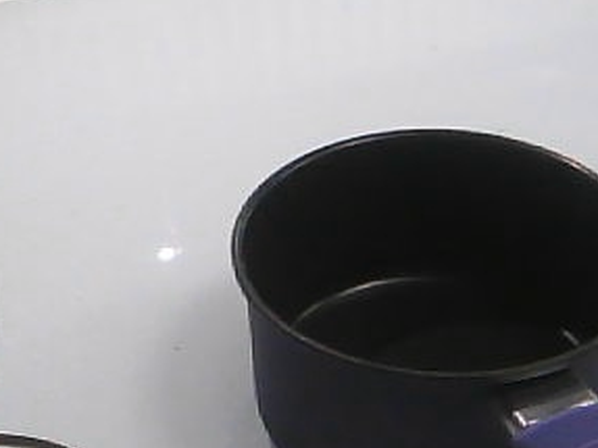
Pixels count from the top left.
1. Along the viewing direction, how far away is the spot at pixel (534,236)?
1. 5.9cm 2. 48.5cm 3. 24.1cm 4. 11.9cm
2
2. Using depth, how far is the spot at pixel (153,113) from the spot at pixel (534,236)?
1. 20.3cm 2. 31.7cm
2
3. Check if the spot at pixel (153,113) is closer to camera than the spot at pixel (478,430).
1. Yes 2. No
2
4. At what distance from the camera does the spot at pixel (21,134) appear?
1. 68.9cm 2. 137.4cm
1
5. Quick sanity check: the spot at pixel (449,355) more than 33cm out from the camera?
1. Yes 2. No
1
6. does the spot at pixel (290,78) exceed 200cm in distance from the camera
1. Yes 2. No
2
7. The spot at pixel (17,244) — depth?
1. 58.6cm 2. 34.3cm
1
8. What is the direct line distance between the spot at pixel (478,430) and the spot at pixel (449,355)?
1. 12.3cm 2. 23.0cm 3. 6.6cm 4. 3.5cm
1
